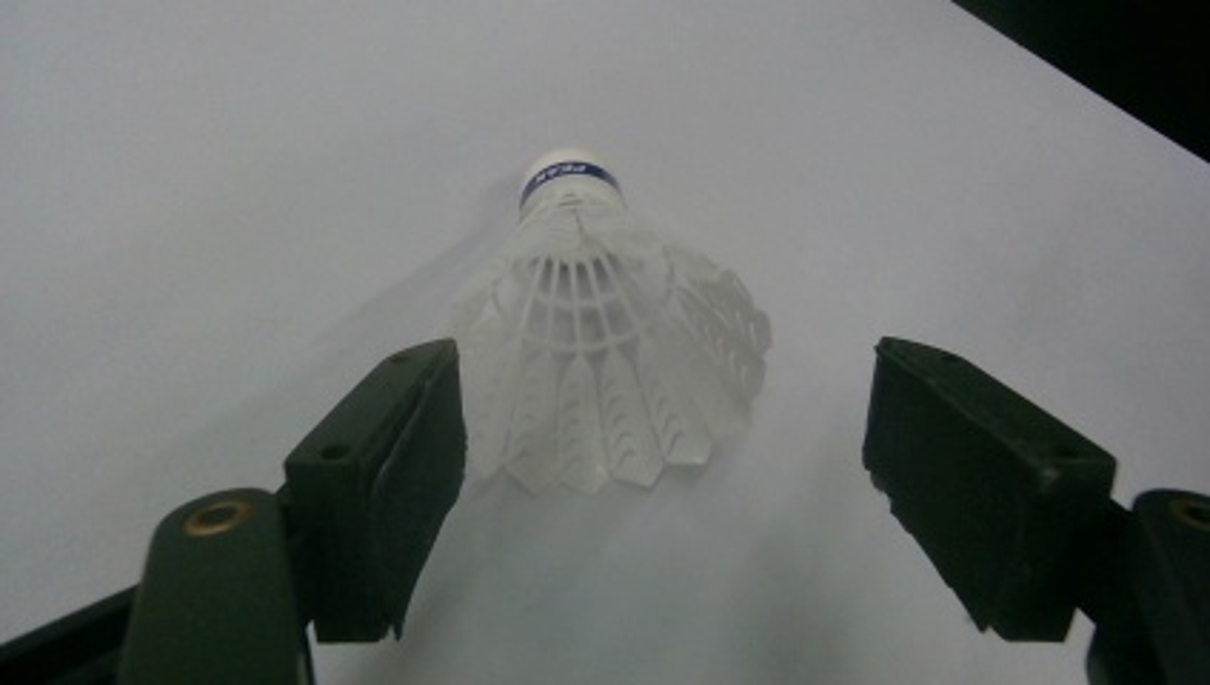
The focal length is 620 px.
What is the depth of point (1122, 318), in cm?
20.5
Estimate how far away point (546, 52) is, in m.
0.20
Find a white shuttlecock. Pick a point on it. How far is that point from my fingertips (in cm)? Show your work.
Where the fingertips would meet: pixel (658, 383), depth ≈ 11.4 cm
White shuttlecock: pixel (612, 332), depth ≈ 15.2 cm
Forward = object depth - fingertip depth = 15.2 - 11.4 = 3.8 cm
Right of the fingertips ≈ -0.8 cm
Down from the fingertips ≈ -1.0 cm
Straight-line distance = √(forward² + right² + down²) = √(3.8² + (-0.8)² + (-1.0)²) = 4.0 cm
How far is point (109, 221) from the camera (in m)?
0.14
